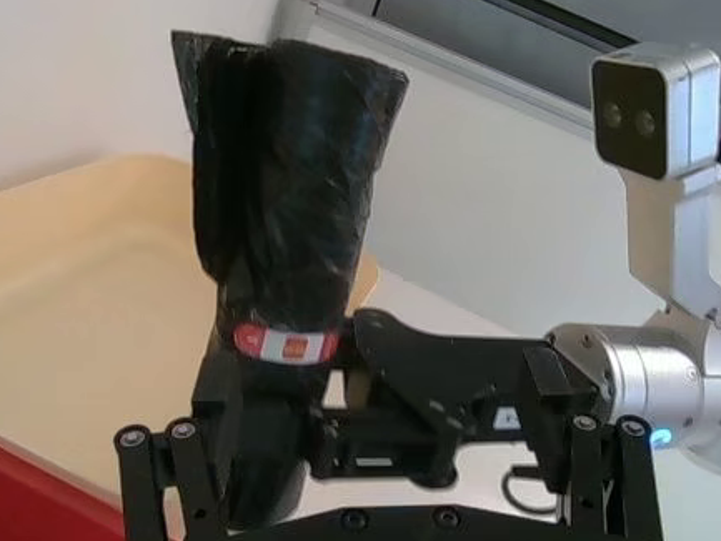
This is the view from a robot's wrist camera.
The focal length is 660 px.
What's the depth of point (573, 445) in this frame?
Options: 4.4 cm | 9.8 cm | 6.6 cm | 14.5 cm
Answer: 14.5 cm
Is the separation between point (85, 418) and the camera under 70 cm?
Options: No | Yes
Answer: Yes
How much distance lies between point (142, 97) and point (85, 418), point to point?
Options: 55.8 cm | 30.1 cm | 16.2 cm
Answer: 30.1 cm
